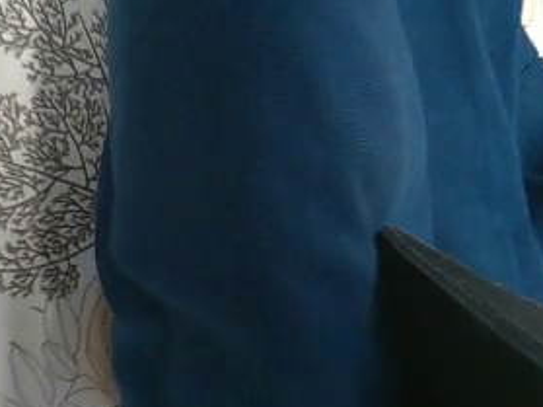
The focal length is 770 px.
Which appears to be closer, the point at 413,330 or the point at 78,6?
the point at 413,330

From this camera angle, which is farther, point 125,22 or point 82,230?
point 82,230

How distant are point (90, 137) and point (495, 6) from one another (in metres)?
0.11

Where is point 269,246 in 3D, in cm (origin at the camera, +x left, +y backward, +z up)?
(0.1, -11.6, -0.6)

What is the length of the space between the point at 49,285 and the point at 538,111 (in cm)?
13.3

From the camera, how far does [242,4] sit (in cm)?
11.1

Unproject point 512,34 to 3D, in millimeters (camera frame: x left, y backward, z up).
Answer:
(-60, -200, 43)

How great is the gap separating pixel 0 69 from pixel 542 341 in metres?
0.12

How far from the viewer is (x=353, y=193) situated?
0.384ft

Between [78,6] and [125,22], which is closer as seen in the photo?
[125,22]

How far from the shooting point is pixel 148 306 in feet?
0.44

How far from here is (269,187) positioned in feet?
0.38

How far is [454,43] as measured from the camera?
0.610ft

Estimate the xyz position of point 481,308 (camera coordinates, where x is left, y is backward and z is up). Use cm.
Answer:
(-2.7, -10.7, -1.4)

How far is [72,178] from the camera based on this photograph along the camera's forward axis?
0.571 ft

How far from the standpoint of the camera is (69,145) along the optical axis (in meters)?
0.17

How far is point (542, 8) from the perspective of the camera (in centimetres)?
21.7

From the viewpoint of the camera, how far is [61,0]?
0.17m

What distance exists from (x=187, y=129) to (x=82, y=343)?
3.20 inches
